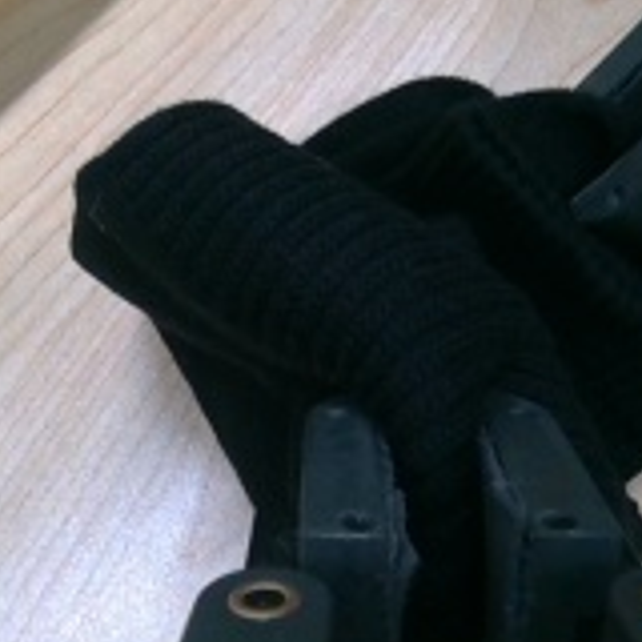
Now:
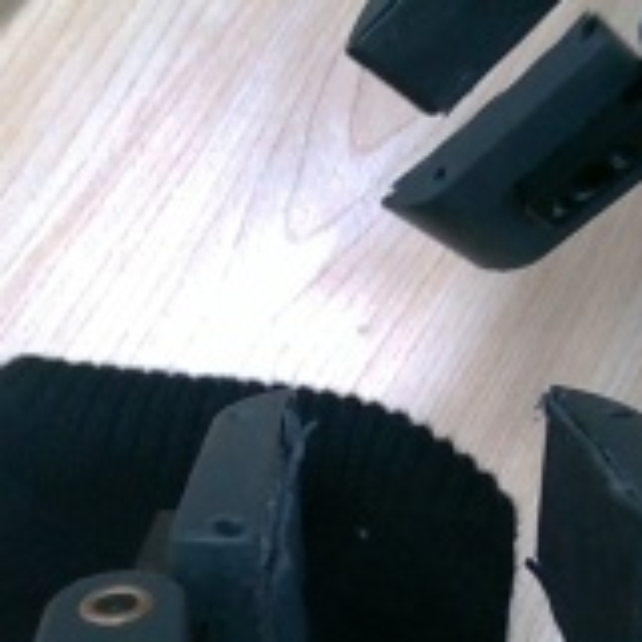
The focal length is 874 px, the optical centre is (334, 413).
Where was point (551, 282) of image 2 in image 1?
out of view
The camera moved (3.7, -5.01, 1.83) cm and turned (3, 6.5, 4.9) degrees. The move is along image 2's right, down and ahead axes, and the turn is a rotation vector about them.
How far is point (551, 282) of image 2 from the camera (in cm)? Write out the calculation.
In image 1: out of view, so can't triangulate
Depth ≈ 19.6 cm
